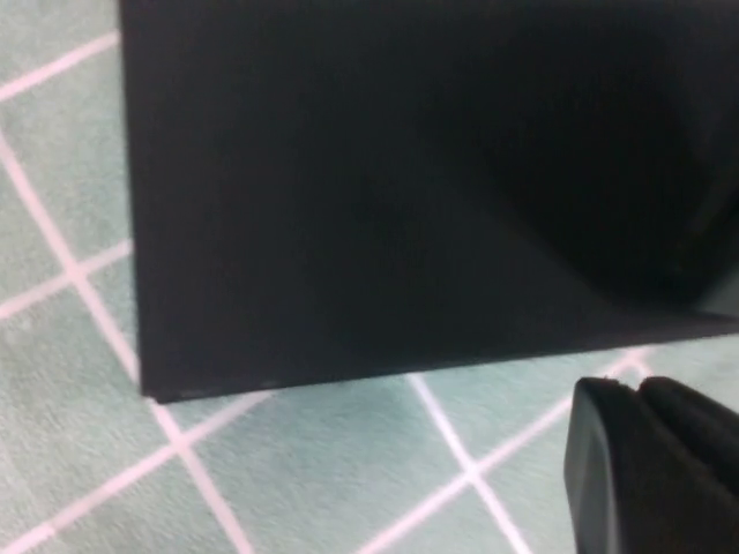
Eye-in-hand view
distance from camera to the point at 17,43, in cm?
14.7 centimetres, roughly.
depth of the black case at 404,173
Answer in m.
That's 0.160 metres.
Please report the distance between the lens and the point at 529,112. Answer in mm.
Roughly 170 millimetres.
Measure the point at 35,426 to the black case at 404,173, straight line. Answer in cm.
roughly 9.3 centimetres
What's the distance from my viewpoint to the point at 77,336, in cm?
Approximately 14.0 centimetres.
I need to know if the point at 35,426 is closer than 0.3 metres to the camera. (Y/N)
Y
